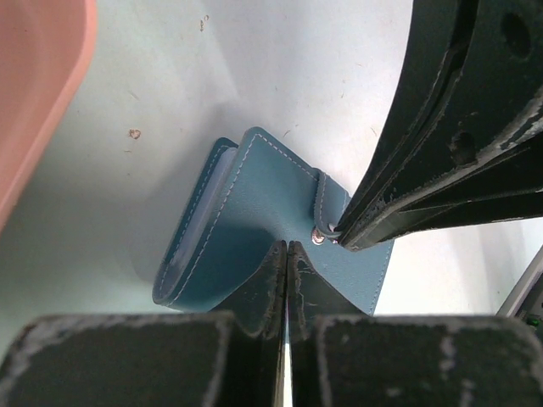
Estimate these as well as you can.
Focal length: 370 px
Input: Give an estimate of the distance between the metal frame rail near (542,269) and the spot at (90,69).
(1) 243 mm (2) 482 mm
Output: (2)
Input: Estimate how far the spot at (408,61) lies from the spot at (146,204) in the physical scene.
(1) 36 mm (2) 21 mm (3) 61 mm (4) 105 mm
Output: (4)
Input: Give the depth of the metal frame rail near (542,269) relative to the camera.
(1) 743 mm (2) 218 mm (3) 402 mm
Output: (3)
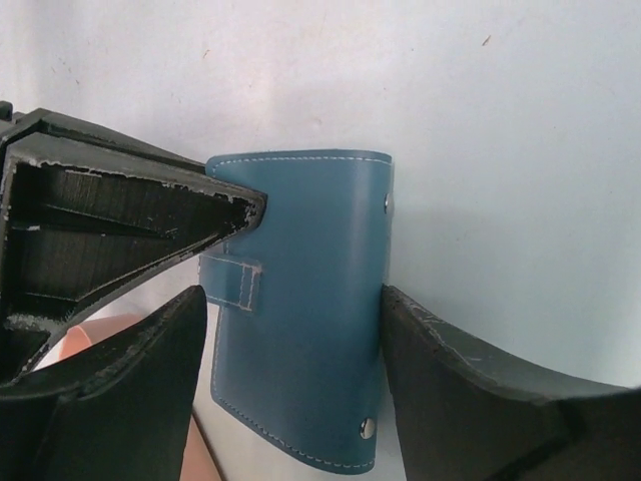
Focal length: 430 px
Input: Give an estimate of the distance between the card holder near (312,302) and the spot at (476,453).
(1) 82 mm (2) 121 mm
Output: (1)
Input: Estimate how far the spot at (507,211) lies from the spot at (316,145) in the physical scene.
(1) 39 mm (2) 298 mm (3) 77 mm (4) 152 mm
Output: (3)
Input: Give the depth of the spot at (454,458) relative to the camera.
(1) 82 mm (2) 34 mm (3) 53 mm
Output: (1)
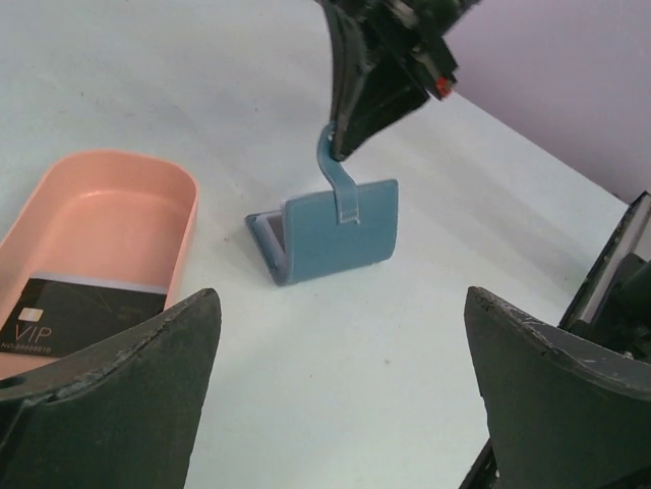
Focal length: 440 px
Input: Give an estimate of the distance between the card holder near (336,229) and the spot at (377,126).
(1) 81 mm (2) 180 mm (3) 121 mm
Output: (1)
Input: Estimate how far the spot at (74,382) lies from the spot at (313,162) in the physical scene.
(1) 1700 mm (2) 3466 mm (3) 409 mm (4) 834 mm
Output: (3)
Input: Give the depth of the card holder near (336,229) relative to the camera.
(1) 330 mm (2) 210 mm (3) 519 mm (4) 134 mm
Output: (1)
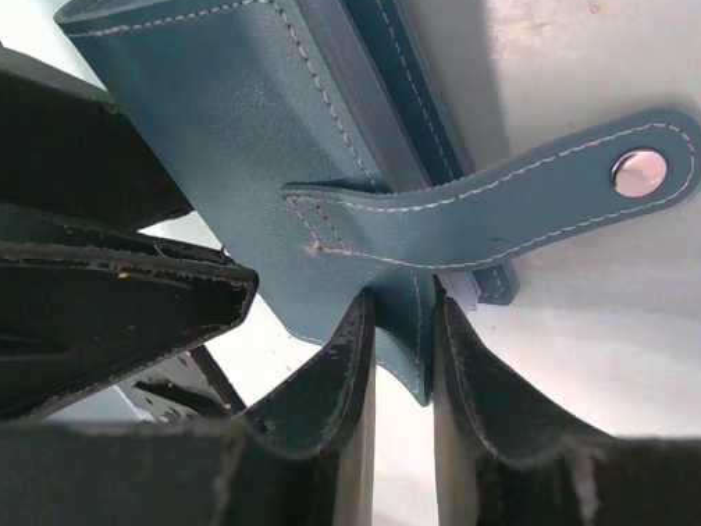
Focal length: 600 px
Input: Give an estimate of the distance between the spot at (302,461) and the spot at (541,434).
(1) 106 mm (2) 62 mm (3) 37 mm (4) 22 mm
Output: (3)
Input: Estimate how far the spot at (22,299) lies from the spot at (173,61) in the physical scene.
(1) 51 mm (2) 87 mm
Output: (1)
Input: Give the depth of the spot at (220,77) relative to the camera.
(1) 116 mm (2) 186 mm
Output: (1)
